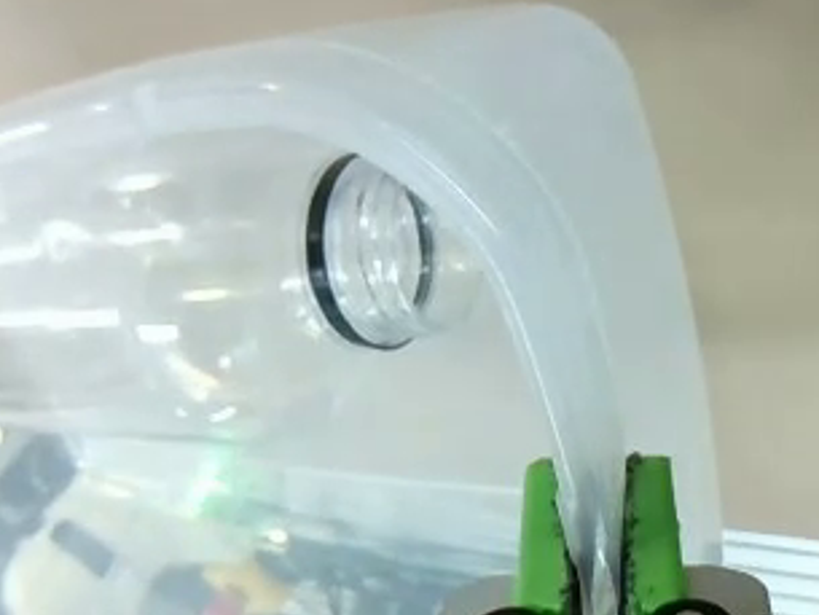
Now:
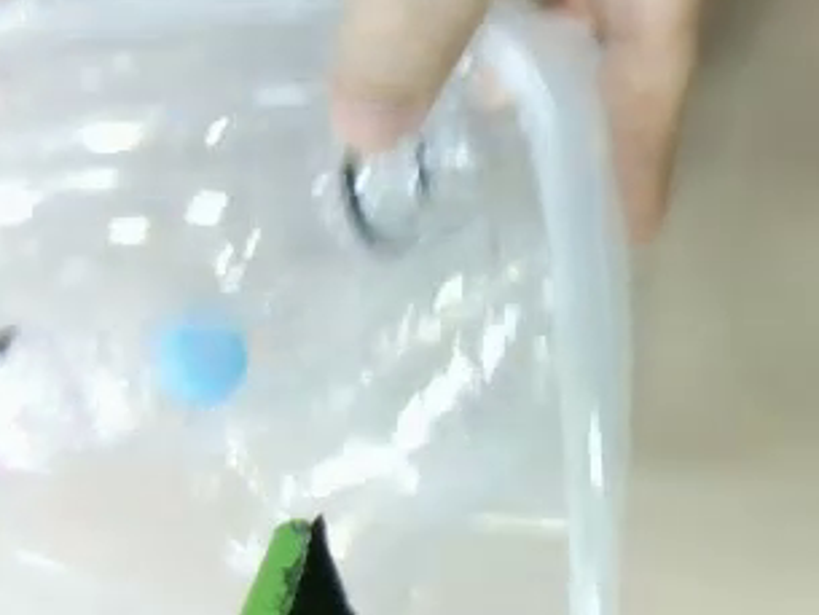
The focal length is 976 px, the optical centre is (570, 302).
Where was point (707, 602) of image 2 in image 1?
[806, 74]
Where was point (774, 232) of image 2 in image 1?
out of view
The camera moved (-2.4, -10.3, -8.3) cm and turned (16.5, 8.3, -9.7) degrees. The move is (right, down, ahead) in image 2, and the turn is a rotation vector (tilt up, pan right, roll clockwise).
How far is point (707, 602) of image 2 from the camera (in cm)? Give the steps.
Match in image 1: (806, 74)
Lens distortion: too large to triangulate
Depth ≈ 40.6 cm
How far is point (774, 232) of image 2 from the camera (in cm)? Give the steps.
Match in image 1: out of view, so can't triangulate
Depth ≈ 34.2 cm
